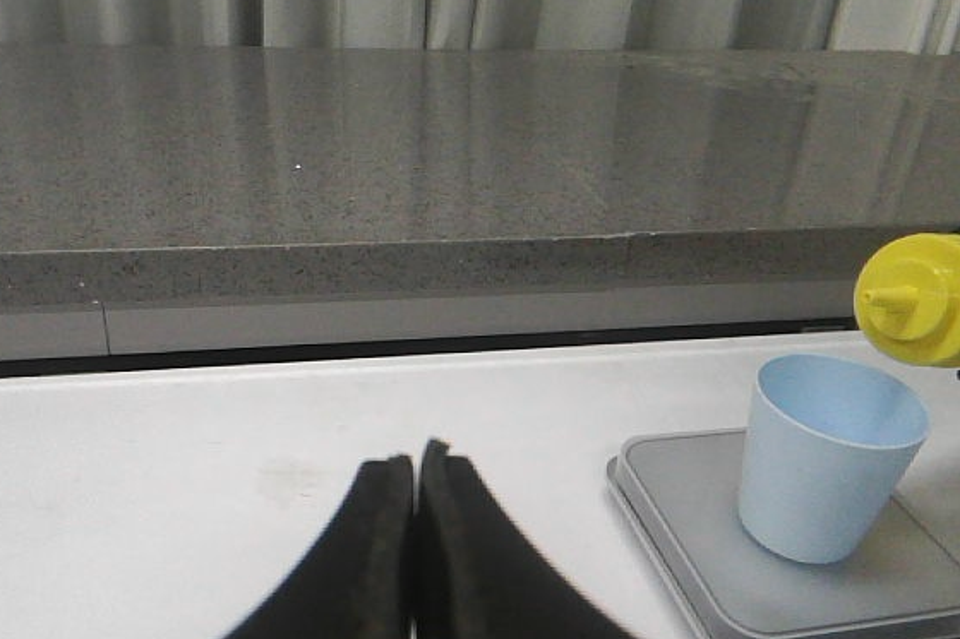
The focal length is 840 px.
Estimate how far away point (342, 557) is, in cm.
9.2
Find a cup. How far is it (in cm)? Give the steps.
Pixel: (842, 451)
Endpoints: (810, 563), (850, 361)
Apparent size = √((850 − 810)² + (563 − 361)²) = 206 px
Actual size ≈ 10.0 cm
Distance = focal length × actual size / apparent size = 840 × 10.0 / 206 = 40.8 cm
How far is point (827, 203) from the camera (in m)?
0.676
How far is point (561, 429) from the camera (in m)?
0.564
